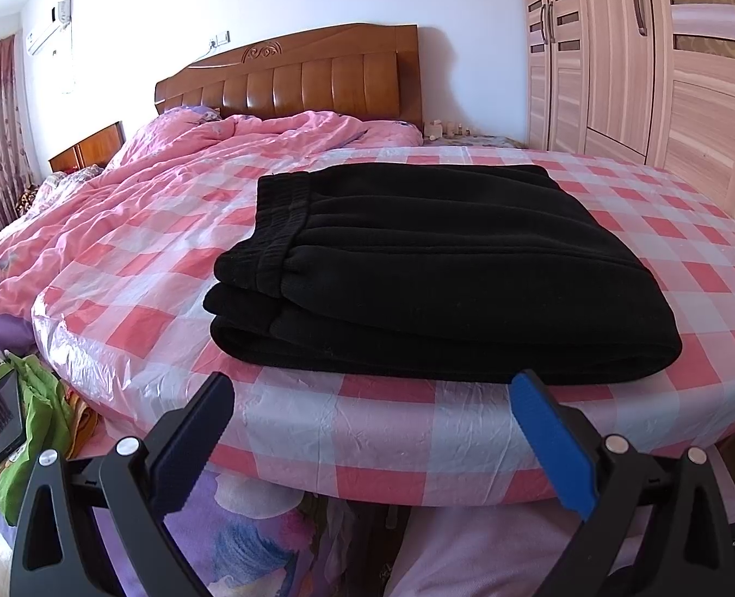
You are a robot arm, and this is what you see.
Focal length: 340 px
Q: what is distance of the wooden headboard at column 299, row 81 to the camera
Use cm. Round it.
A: 150 cm
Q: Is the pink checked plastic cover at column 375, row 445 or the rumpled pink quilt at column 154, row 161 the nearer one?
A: the pink checked plastic cover
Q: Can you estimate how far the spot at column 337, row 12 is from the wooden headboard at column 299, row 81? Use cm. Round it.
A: 48 cm
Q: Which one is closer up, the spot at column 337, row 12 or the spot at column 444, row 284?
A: the spot at column 444, row 284
